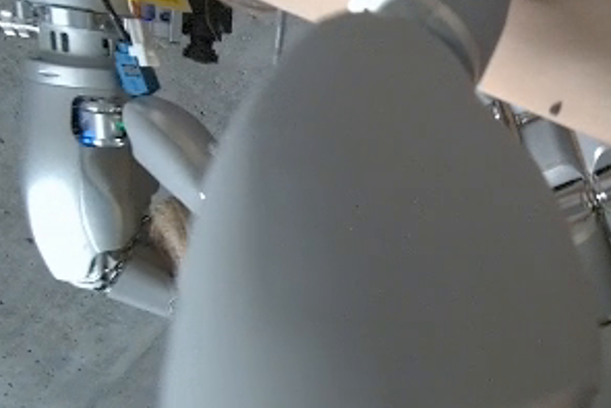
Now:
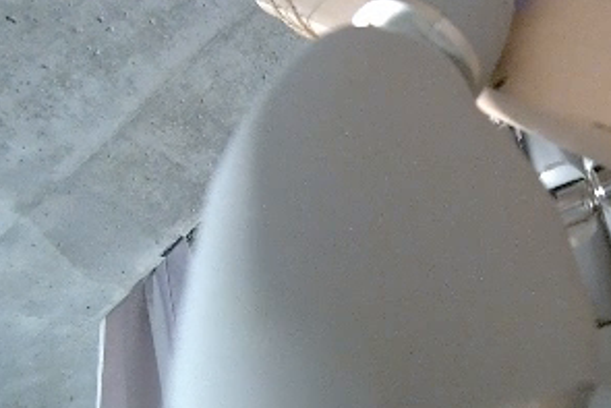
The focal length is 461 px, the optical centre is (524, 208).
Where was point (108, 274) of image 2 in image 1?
out of view
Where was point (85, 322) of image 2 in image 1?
out of view
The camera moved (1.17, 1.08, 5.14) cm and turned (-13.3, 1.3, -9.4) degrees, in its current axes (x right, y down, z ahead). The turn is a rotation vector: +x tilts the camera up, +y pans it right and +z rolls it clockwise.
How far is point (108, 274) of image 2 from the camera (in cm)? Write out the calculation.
Same point in image 1: out of view, so can't triangulate
Depth ≈ 86.3 cm
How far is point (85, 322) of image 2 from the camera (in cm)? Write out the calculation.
Same point in image 1: out of view, so can't triangulate
Depth ≈ 88.3 cm
